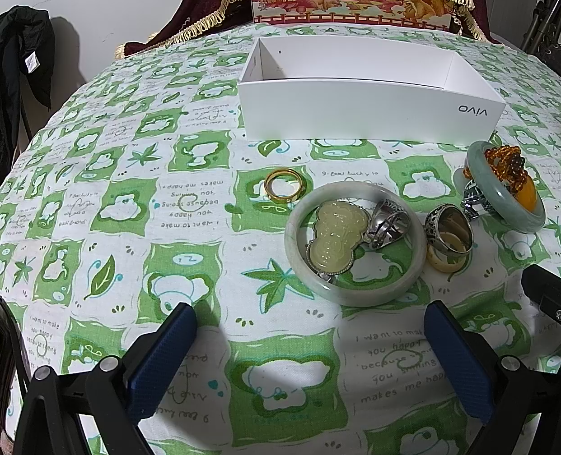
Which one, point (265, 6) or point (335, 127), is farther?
point (265, 6)

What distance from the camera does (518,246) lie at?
11.7 centimetres

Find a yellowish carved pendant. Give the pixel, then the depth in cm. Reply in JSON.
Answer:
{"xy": [335, 236], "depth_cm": 13.5}

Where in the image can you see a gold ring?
(285, 186)

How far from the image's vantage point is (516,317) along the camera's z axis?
9.5cm

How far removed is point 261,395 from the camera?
0.308ft

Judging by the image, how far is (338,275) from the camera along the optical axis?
124mm

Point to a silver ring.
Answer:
[389,222]

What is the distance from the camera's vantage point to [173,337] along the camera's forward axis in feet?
0.301

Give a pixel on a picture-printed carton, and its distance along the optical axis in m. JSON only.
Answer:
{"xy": [350, 6], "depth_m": 0.389}

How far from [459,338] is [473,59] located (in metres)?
0.432

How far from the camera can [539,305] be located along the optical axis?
0.282 ft

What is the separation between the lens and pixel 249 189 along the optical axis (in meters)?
0.157

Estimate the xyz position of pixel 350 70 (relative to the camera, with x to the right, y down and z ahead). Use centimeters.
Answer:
(6.1, -14.6, 22.1)

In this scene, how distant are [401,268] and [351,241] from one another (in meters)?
0.028

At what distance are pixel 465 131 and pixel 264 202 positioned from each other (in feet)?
0.503

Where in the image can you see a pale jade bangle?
[355,296]

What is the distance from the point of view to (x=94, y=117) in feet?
0.832

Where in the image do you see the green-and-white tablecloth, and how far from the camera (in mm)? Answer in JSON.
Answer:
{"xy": [282, 376], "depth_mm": 98}

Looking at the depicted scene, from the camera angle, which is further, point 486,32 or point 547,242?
point 486,32

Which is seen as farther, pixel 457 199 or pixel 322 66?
pixel 322 66

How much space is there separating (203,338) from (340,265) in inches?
2.75

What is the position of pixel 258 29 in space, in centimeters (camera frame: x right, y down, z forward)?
(-4.4, -31.2, 35.8)
